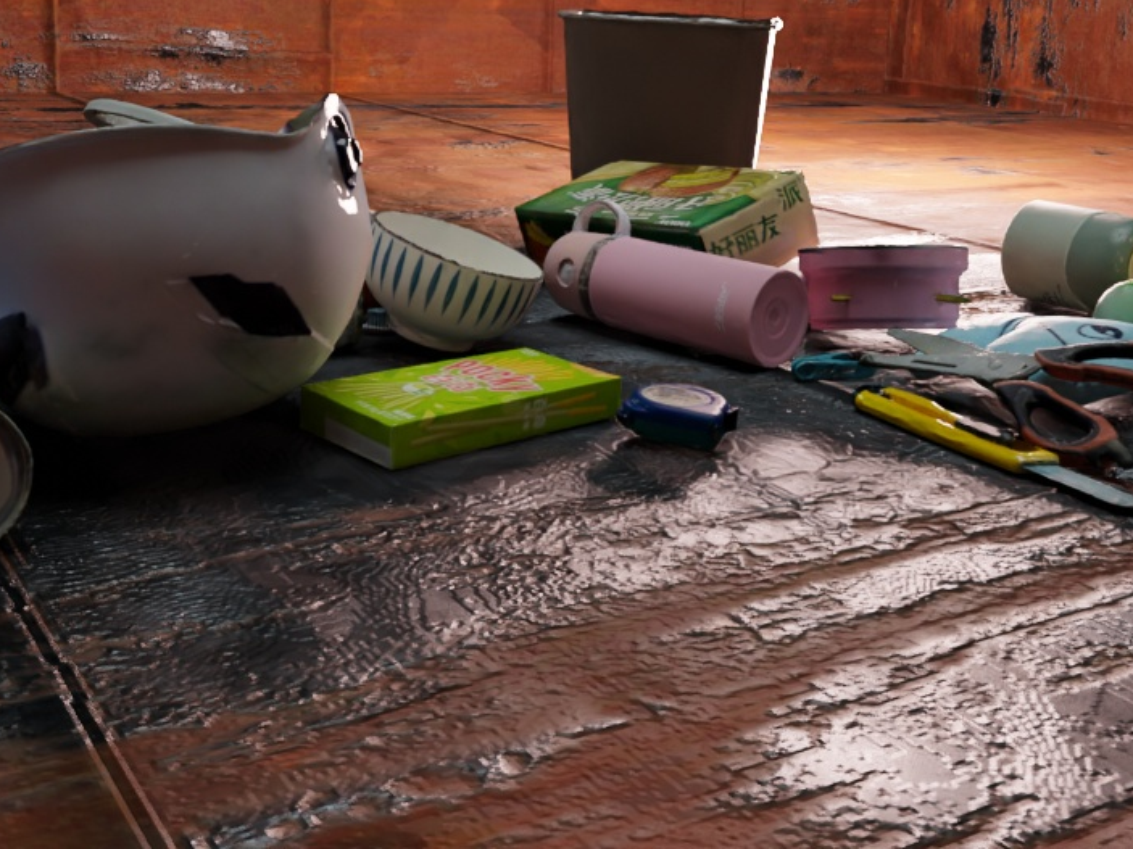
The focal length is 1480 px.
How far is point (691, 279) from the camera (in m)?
0.981
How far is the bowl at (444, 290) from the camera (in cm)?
95.9
